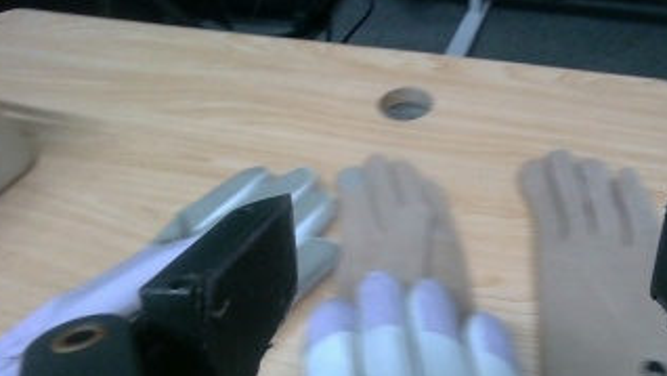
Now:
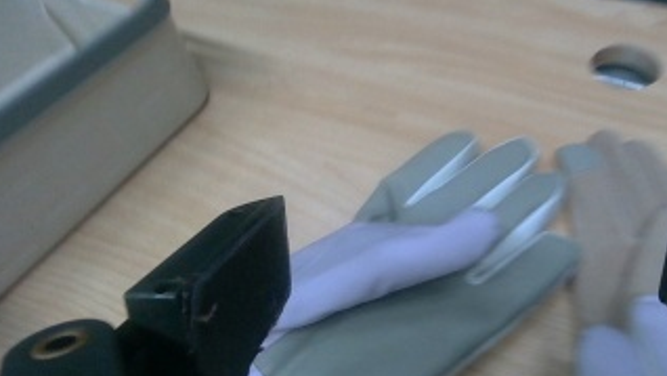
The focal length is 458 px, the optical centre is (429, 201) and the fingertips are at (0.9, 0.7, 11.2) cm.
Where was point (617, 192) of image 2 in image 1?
[373, 200]
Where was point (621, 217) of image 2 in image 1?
[375, 219]
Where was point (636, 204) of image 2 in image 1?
[386, 208]
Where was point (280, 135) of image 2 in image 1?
[101, 187]
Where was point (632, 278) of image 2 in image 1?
[373, 264]
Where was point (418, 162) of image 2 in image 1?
[213, 194]
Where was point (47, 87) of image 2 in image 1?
out of view
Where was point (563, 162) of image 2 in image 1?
[339, 182]
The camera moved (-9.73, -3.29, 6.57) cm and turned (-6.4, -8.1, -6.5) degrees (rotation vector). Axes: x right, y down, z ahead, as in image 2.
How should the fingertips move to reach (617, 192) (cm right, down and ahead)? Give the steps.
Match in image 1: (373, 200)
Lens distortion: small
Corrected for the turn = (373, 200) rotated by (6.4, 8.1, 6.5) degrees = (441, 146)
Parallax in x = 441 - 617 = -176 px
Pixels from centre = 441 - 429 = 12 px
Depth = (focal length * move right - pixels from centre * move ahead) / parallax = (458 * (-9.73) - 12 * 6.57) / (-176) = (-4456.34 - 78.84) / (-176) = -4535.18 / (-176) = 25.8 cm
Right of the camera = (x - centre x) * depth / focal length = (617 - 429) * 25.8 / 458 = 10.6 cm
Down from the camera = (y - centre y) * depth / focal length = (192 - 201) * 25.8 / 458 = -0.5 cm
From the fingertips = (right, down, depth) - fingertips = (10.6, -0.5, 25.8) - (0.9, 0.7, 11.2) = (9.7, -1.2, 14.6) cm
Would closing now pinch that exact spot? no
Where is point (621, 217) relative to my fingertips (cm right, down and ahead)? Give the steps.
Match in image 1: (375, 219)
Lens distortion: small
Corrected for the turn = (375, 219) rotated by (6.4, 8.1, 6.5) degrees = (441, 165)
Parallax in x = 441 - 621 = -180 px
Pixels from centre = 441 - 429 = 12 px
Depth = (focal length * move right - pixels from centre * move ahead) / parallax = (458 * (-9.73) - 12 * 6.57) / (-180) = (-4456.34 - 78.84) / (-180) = -4535.18 / (-180) = 25.2 cm
Right of the camera = (x - centre x) * depth / focal length = (621 - 429) * 25.2 / 458 = 10.6 cm
Down from the camera = (y - centre y) * depth / focal length = (217 - 201) * 25.2 / 458 = 0.9 cm
From the fingertips = (right, down, depth) - fingertips = (10.6, 0.9, 25.2) - (0.9, 0.7, 11.2) = (9.7, 0.2, 14.0) cm
Would closing now pinch that exact spot? no
